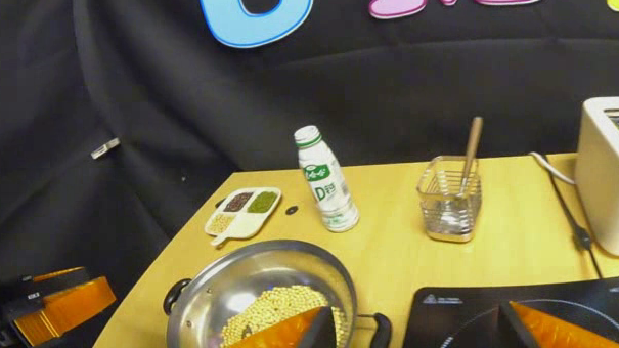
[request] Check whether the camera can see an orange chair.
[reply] No
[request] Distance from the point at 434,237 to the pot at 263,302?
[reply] Approximately 282 millimeters
